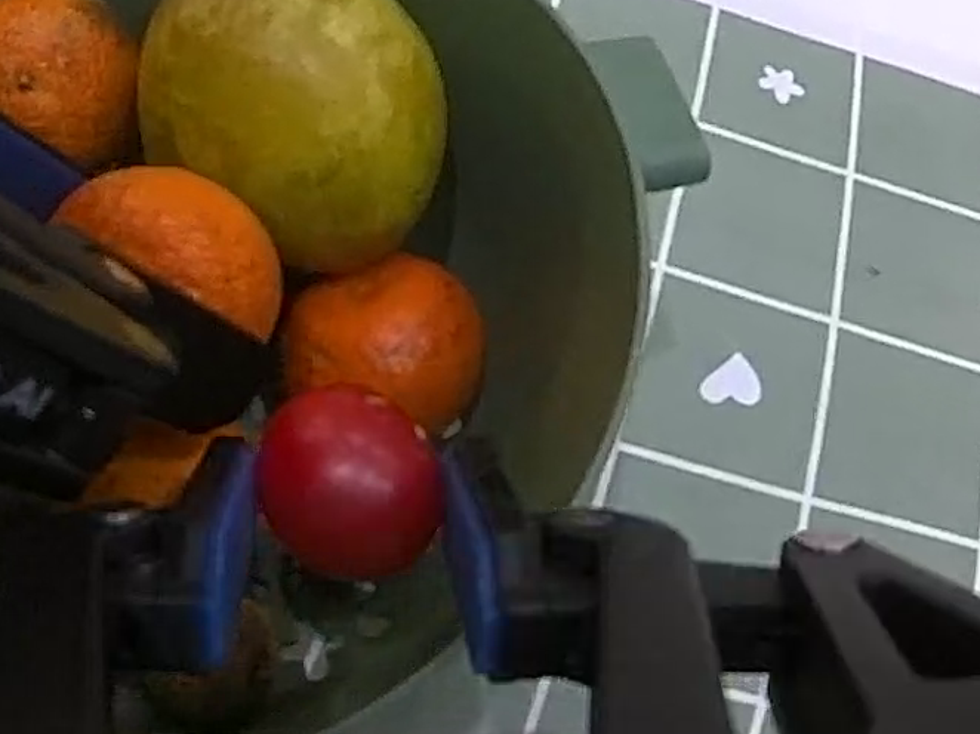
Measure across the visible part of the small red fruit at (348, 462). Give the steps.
True size: about 2.6 cm
Edges: (348, 386), (348, 579)
Size in the image = 579 - 386 = 193 px
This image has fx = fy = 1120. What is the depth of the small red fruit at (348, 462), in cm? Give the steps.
Distance from the camera = focal length * true size / size in the image = 1120 * 2.6 / 193 = 15.1 cm
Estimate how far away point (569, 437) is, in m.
0.175
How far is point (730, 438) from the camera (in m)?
0.243
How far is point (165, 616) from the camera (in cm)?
9.4
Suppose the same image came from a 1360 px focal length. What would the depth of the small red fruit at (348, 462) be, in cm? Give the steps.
Distance from the camera = focal length * true size / size in the image = 1360 * 2.6 / 193 = 18.3 cm
